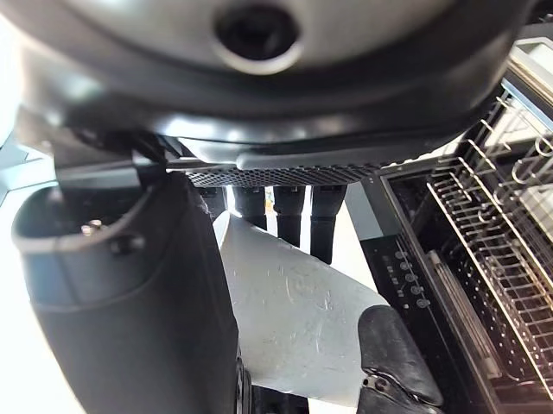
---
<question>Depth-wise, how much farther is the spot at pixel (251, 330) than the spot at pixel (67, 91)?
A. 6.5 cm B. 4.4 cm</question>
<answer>A</answer>
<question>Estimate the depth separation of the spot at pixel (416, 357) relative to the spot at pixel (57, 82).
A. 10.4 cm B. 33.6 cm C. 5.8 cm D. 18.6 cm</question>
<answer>C</answer>
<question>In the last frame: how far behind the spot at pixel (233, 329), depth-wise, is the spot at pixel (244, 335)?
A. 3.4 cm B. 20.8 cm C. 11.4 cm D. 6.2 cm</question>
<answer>A</answer>
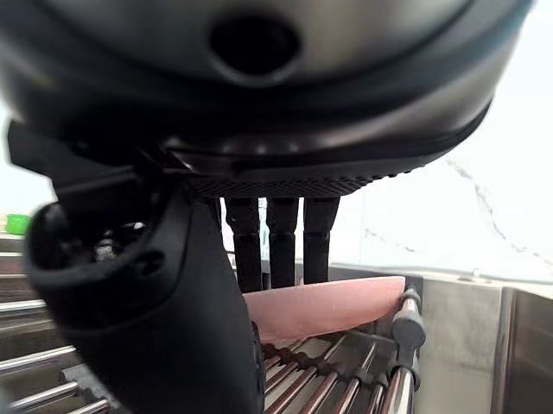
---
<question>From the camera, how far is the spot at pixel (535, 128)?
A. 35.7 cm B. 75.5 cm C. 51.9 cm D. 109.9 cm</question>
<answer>A</answer>
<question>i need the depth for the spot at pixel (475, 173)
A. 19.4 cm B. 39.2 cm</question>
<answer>B</answer>
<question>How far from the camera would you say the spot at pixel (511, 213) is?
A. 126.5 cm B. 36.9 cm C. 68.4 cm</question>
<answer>B</answer>
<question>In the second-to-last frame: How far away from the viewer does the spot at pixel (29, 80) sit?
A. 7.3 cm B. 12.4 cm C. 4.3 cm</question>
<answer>C</answer>
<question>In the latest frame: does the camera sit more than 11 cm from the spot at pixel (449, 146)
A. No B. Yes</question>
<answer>A</answer>
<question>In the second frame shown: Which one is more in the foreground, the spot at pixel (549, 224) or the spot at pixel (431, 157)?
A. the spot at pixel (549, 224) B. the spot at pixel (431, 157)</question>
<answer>B</answer>
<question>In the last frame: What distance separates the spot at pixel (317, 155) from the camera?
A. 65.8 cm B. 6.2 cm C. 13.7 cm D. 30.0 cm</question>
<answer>B</answer>
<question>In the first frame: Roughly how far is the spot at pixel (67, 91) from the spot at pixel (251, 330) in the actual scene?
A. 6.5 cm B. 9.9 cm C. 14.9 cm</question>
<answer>B</answer>
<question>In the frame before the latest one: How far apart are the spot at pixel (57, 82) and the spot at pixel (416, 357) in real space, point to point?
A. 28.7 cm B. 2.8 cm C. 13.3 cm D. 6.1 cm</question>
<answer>C</answer>
